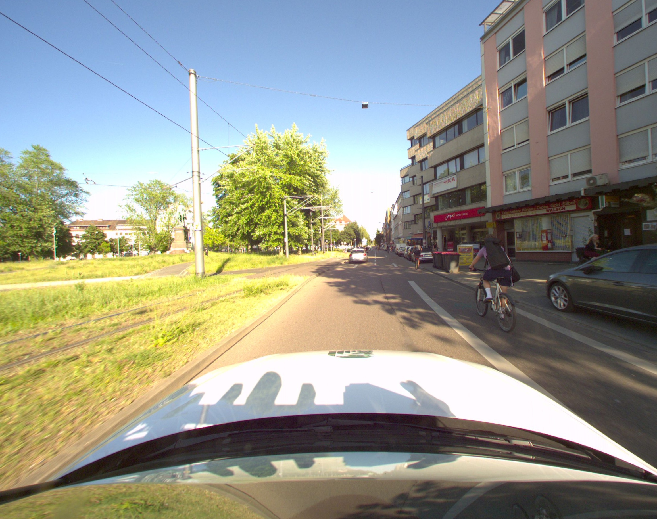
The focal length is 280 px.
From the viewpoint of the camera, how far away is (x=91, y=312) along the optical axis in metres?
7.80

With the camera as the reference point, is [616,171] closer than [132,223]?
Yes

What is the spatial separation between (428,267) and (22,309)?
1825cm

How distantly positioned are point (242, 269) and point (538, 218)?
862 inches

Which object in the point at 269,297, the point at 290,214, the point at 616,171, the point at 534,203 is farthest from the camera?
the point at 290,214

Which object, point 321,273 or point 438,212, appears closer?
point 321,273

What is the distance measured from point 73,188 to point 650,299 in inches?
3035

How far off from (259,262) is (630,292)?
2383 cm

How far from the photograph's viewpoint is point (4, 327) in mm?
6385

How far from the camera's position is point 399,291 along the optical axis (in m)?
9.30

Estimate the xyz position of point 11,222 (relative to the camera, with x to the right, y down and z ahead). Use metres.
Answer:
(-51.33, -6.06, 48.39)

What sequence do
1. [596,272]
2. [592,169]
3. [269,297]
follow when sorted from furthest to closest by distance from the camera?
[592,169] → [269,297] → [596,272]

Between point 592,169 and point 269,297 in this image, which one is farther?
point 592,169

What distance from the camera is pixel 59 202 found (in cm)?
5598

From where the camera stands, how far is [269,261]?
25.6m

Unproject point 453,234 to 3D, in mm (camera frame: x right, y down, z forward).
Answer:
(21858, -4230, 46454)

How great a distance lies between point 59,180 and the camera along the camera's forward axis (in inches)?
2217

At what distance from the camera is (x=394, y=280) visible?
1217 centimetres

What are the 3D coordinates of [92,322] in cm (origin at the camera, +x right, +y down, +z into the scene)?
(-516, 135, 653)

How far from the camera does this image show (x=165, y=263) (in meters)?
29.4

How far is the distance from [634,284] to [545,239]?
1463cm

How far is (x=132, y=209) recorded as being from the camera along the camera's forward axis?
8179 centimetres

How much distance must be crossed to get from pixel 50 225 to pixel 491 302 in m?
68.0
